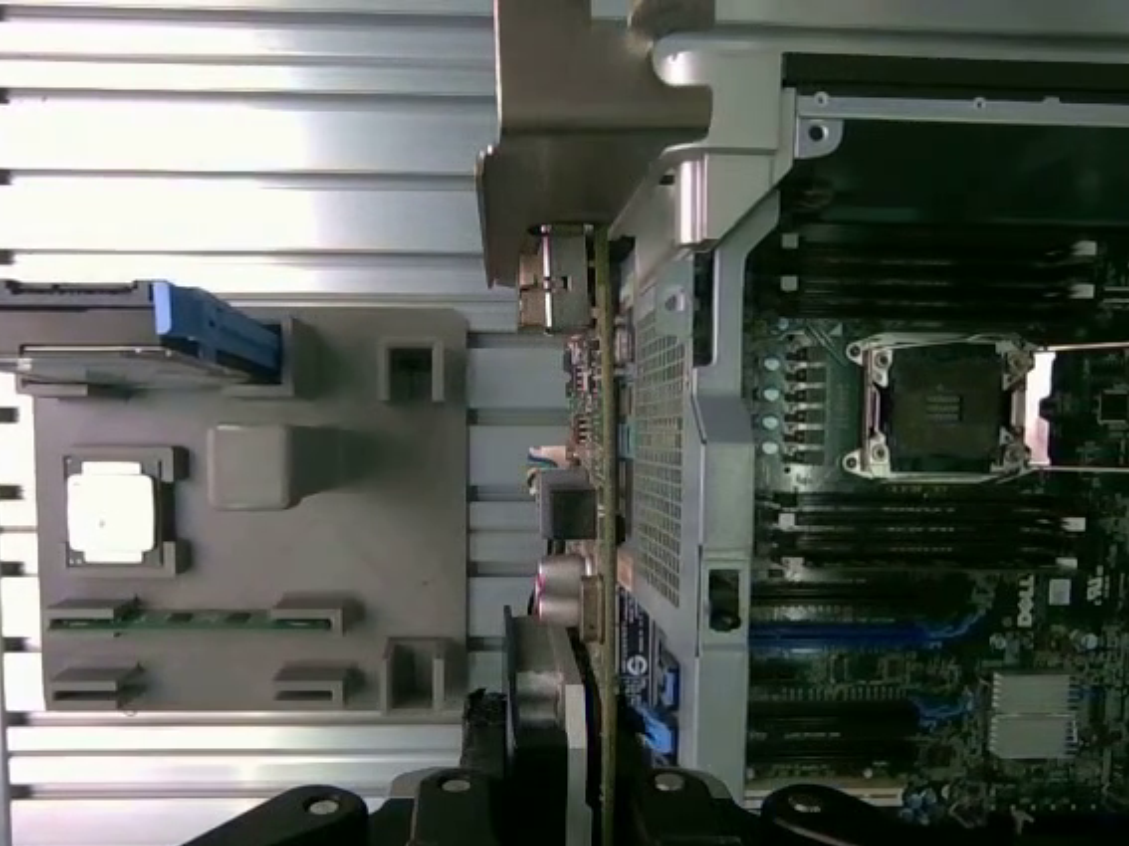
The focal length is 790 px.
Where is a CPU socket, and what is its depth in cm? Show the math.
Position in the image: (944, 409)
Opposite edges: (863, 405), (1024, 411)
Span in pixels = sqrt((1024 - 863)^2 + (411 - 405)^2) = 161 px
Real span ≈ 8.1 cm
Distance from the camera = focal length * real span / span in pixels = 790 * 8.1 / 161 = 39.7 cm
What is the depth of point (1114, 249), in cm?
39.1
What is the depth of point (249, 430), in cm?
26.0
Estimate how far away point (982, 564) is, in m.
0.397
